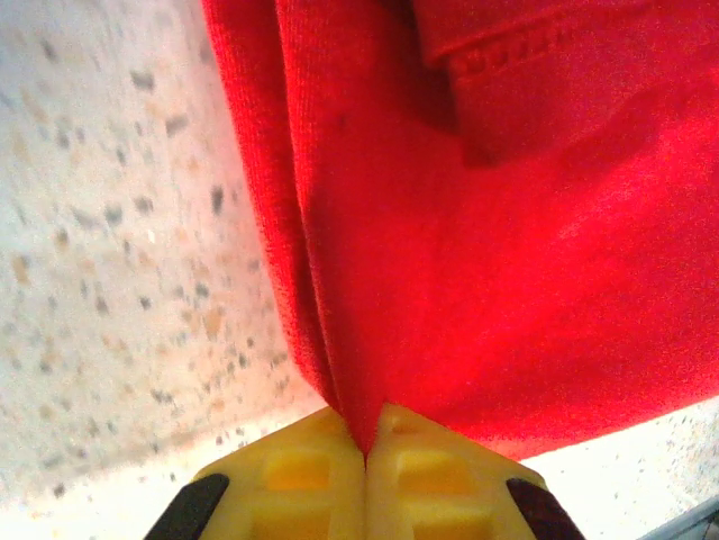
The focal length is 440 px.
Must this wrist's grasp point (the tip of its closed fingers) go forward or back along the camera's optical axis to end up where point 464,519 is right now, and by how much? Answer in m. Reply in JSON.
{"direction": "back", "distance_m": 0.036}

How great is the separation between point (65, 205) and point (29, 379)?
0.032 metres

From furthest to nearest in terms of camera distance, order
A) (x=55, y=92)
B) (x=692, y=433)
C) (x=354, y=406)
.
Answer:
(x=692, y=433), (x=354, y=406), (x=55, y=92)

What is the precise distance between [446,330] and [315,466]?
46 millimetres

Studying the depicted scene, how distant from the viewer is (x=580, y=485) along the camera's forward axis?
183 mm

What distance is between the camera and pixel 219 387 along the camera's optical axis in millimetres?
93

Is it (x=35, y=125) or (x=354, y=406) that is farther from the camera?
(x=354, y=406)

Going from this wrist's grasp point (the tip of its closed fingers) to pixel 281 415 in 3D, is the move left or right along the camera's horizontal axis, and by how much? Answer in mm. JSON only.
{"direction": "left", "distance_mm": 20}

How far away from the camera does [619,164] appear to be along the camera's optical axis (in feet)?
0.333

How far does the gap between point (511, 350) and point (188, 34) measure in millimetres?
99

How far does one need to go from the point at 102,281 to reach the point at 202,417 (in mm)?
37

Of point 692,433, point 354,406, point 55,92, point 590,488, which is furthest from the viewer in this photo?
point 692,433

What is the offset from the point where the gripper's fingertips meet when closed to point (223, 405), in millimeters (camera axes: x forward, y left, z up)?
(2, 31, 5)

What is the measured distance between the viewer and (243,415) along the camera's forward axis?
0.098 meters

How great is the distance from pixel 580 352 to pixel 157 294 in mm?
108

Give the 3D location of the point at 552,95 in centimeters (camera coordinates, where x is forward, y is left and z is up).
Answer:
(8.2, -3.6, 3.3)

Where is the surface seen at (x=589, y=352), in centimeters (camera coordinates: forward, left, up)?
(12.2, -6.4, -2.3)

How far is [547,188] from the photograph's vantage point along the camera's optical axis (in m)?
0.098

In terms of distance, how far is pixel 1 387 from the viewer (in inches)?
2.94

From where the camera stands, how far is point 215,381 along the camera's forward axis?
0.303ft

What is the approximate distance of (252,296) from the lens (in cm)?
8.9

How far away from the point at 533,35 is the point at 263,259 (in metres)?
0.064

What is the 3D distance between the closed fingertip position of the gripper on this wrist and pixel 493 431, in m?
0.041

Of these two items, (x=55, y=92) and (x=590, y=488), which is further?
(x=590, y=488)

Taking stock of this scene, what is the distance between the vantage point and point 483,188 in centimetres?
9.2

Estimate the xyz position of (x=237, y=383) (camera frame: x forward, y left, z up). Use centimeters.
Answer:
(9.5, 2.6, -2.5)
